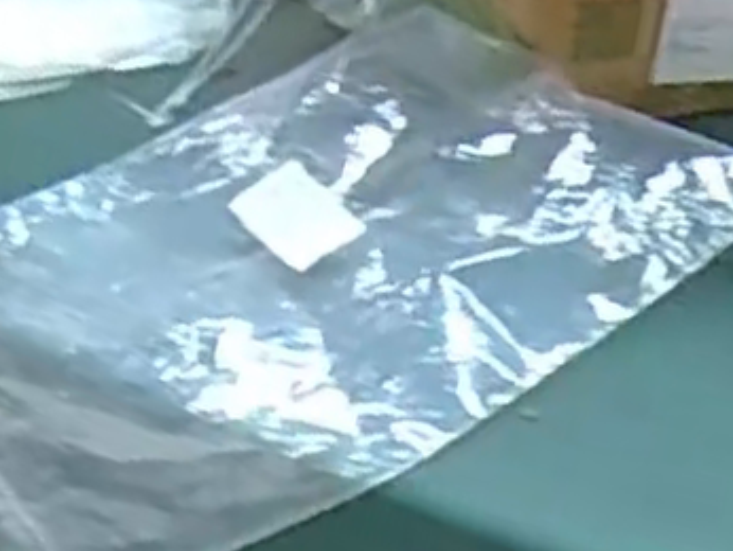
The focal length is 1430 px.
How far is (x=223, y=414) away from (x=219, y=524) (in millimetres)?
78

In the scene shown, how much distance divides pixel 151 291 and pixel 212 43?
0.285 meters

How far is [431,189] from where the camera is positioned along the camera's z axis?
0.772 m

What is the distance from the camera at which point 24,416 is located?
0.667m

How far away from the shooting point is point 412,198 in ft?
2.523

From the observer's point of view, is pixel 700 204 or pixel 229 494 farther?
pixel 700 204

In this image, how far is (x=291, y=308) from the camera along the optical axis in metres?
0.727

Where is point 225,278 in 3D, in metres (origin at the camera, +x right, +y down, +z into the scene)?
(-0.074, 0.002, 0.752)

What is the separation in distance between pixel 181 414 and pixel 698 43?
1.338 feet

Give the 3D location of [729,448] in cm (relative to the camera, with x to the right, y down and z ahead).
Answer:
(16.3, 7.8, 65.2)

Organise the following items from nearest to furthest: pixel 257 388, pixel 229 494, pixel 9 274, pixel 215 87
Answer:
pixel 229 494 < pixel 257 388 < pixel 9 274 < pixel 215 87

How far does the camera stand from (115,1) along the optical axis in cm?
101.4

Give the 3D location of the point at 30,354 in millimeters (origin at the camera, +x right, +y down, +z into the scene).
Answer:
(-167, 40, 706)

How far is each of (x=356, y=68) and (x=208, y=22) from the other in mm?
182

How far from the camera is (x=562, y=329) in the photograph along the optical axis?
700 millimetres

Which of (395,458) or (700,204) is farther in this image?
(700,204)

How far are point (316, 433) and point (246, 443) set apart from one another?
3.3 cm

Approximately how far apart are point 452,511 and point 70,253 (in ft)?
0.931

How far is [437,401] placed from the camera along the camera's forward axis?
2.207ft

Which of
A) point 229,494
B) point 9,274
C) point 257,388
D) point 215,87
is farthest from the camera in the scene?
point 215,87

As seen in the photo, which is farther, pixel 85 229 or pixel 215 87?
pixel 215 87

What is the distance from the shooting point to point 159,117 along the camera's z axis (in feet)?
3.013

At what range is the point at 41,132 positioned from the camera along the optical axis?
3.004 feet
